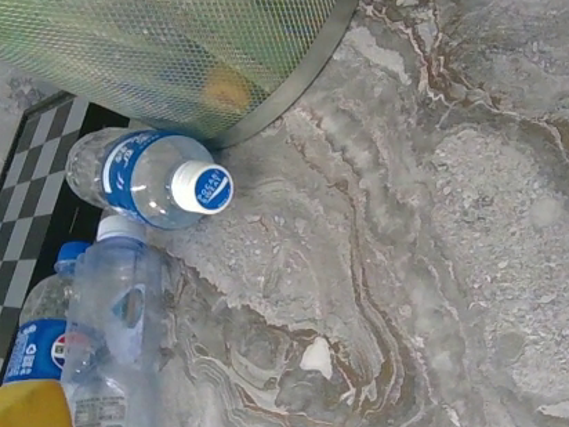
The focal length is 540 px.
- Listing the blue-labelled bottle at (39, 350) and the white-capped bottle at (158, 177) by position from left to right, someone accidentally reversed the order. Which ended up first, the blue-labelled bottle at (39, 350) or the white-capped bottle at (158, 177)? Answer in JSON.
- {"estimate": "the white-capped bottle"}
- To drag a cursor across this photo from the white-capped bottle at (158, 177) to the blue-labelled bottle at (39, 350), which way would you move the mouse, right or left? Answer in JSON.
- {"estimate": "left"}
